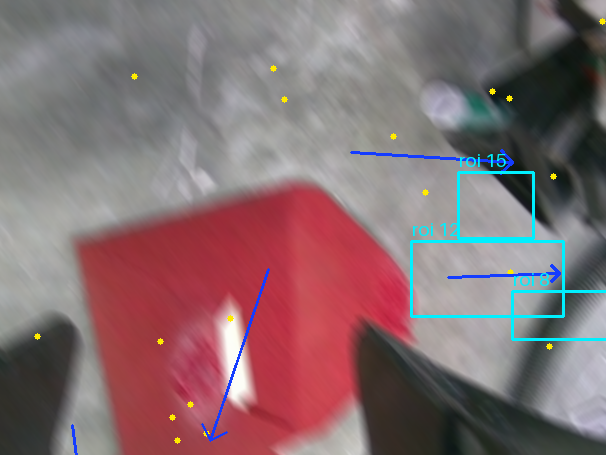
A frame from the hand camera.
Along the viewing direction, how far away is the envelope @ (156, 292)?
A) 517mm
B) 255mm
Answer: B) 255mm
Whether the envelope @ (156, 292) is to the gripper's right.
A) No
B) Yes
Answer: A) No
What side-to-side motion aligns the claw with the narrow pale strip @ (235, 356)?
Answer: Right 5mm.
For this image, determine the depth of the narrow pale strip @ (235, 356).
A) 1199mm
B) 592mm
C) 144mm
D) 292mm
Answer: D) 292mm
